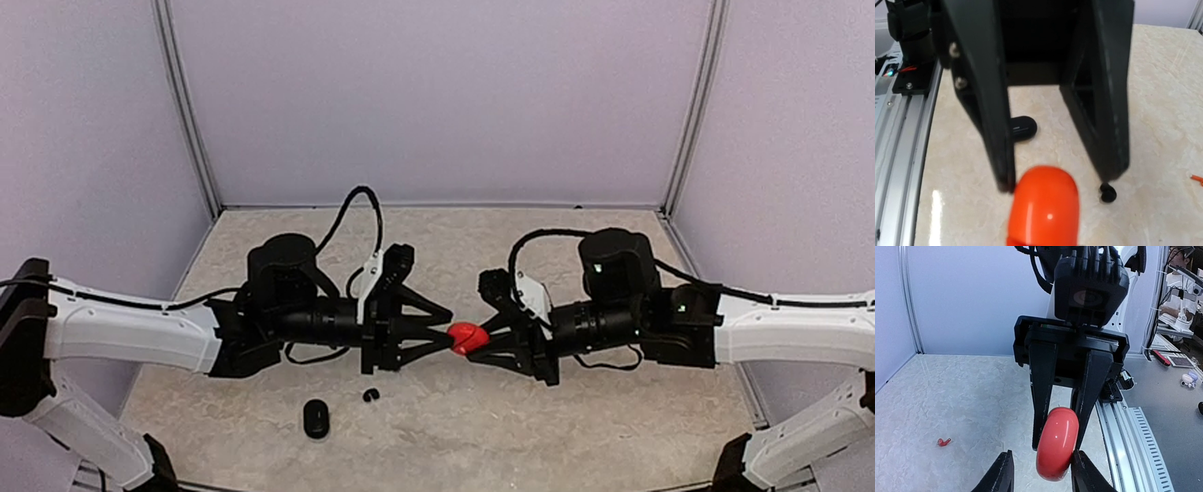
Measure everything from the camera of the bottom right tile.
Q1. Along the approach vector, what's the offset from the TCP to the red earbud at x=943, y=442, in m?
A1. 0.167 m

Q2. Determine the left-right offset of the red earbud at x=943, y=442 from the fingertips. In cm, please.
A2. 20.6 cm left

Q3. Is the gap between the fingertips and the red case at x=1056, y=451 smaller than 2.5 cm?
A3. yes

